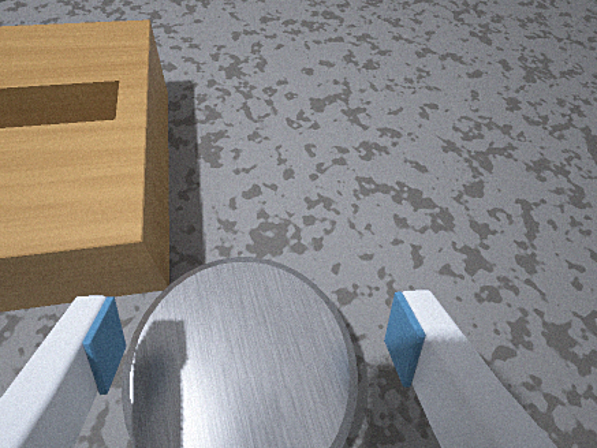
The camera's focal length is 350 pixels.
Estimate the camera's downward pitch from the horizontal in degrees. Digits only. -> 60
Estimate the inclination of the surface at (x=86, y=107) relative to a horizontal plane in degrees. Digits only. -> 90
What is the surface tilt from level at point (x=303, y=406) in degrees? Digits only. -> 0
